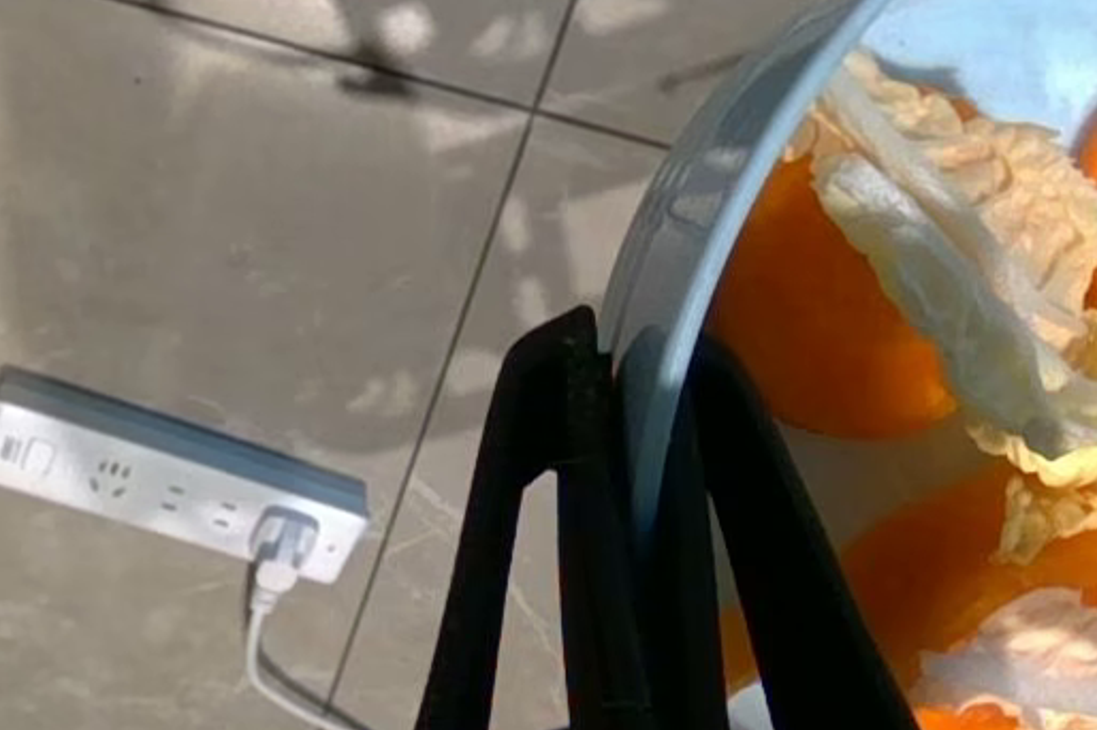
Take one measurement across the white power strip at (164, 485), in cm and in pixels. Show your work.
Actual size ≈ 6.2 cm
Edges: (151, 530), (184, 422)
Apparent size = √((184 − 151)² + (530 − 422)²) = 113 px
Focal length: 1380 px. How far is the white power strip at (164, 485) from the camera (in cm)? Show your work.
Depth = focal length × actual size / apparent size = 1380 × 6.2 / 113 = 75.7 cm
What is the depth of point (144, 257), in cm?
70.8
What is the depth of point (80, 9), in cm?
63.4
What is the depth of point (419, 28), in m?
0.656
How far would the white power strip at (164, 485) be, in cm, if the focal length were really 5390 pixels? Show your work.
Depth = focal length × actual size / apparent size = 5390 × 6.2 / 113 = 295.7 cm
